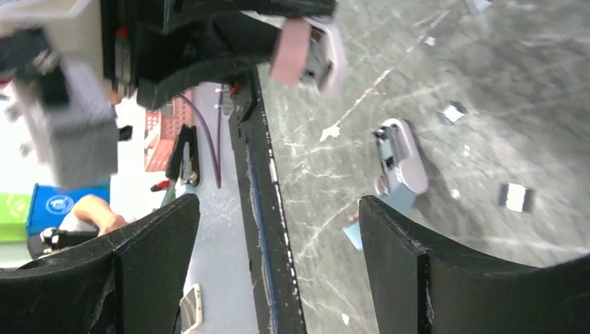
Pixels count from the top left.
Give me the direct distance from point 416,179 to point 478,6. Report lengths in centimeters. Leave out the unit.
11.8

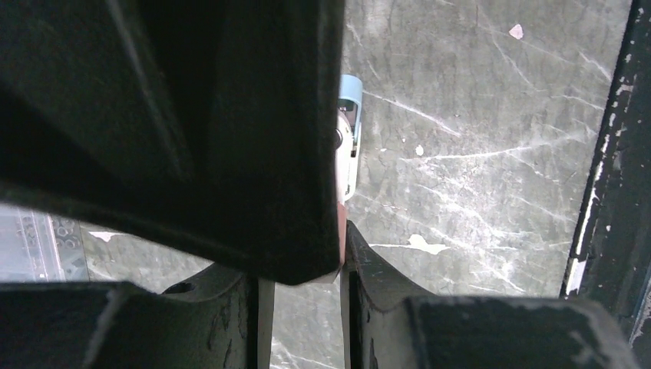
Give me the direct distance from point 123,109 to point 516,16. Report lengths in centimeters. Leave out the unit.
27.3

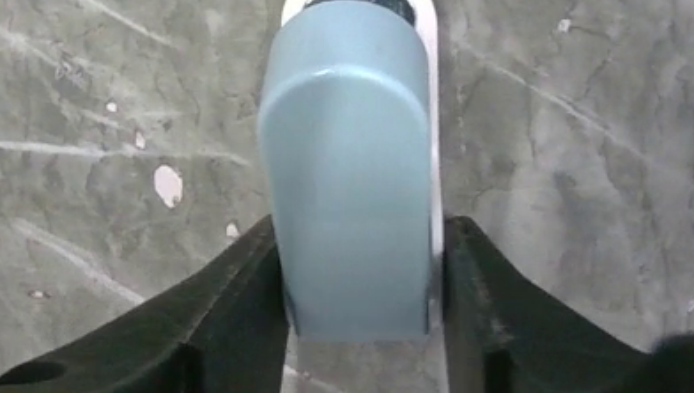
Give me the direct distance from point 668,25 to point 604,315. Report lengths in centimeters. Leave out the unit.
6.0

